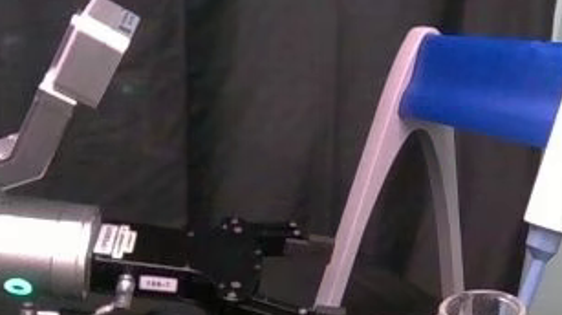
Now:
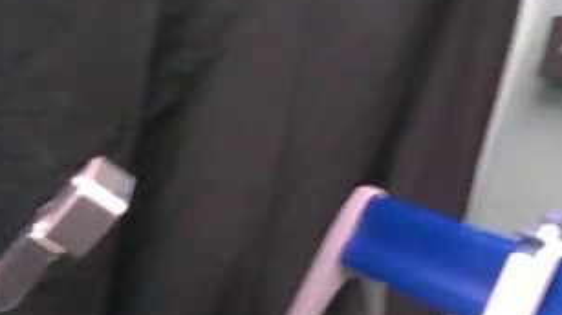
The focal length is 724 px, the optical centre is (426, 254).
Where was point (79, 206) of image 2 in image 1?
[80, 45]
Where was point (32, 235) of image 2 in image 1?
[43, 87]
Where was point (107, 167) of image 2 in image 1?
[107, 2]
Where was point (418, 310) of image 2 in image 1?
[506, 181]
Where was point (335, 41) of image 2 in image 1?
out of view
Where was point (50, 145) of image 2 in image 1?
hidden
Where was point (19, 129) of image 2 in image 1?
hidden
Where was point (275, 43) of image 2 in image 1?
out of view
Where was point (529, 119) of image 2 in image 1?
out of view
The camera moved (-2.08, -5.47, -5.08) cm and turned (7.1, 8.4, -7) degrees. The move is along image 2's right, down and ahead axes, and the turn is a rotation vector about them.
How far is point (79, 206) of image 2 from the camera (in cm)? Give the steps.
Same point in image 1: (80, 45)
Lens distortion: small
With the camera's turn undone = (80, 45) rotated by (-7.1, -8.4, 7) degrees = (-22, 77)
Disparity in y = 77 − 206 = -129 px
Pixels from centre = 77 − 254 = -177 px
Depth = (focal length × move down − pixels from centre × move ahead) / disparity = (724 × (-5.47) − (-177) × (-5.08)) / (-129) = (-3960.28 − 899.16) / (-129) = -4859.44 / (-129) = 37.7 cm
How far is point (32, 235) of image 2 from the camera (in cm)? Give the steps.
Same point in image 1: (43, 87)
Lens distortion: small
With the camera's turn undone = (43, 87) rotated by (-7.1, -8.4, 7) degrees = (-72, 114)
Disparity in y = 114 − 235 = -121 px
Pixels from centre = 114 − 254 = -140 px
Depth = (focal length × move down − pixels from centre × move ahead) / disparity = (724 × (-5.47) − (-140) × (-5.08)) / (-121) = (-3960.28 − 711.2) / (-121) = -4671.48 / (-121) = 38.6 cm
